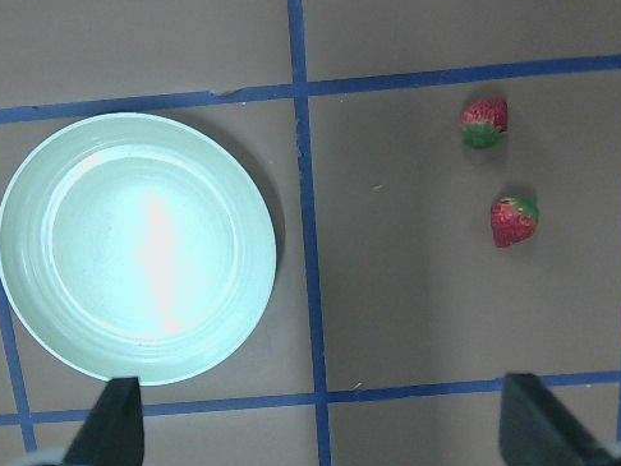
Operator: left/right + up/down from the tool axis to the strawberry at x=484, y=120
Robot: 11.9 cm to the right; 6.9 cm up
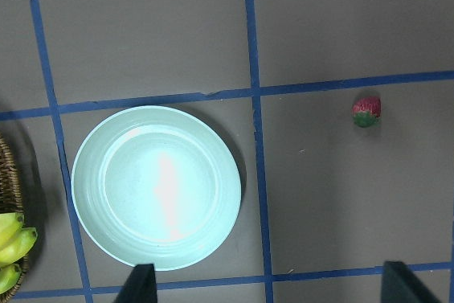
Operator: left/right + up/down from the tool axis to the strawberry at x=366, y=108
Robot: 12.0 cm to the right; 6.2 cm up
